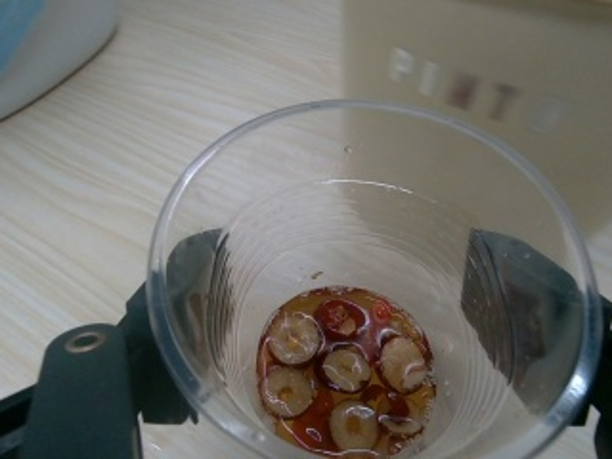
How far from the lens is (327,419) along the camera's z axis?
94 millimetres

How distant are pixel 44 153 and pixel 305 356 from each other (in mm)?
217

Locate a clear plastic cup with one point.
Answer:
(364, 278)

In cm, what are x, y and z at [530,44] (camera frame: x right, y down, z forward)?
(5.5, -4.5, 10.1)

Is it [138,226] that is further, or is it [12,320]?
[138,226]

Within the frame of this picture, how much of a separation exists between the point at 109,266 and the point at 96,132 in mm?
98

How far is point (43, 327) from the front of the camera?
0.585 feet

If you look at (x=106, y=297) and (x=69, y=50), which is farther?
(x=69, y=50)

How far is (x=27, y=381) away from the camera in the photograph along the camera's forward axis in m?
0.17

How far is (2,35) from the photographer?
21.6cm

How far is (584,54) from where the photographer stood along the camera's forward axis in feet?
0.32

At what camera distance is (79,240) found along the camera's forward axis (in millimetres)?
204

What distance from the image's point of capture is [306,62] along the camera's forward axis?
289 mm

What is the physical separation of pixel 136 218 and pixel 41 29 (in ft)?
0.44

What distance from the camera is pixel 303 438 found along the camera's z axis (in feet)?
0.30

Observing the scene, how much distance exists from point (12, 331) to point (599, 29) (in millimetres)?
227

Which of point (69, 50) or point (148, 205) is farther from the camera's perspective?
point (69, 50)

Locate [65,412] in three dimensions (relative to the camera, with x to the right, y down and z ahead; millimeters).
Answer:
(-29, 22, 50)
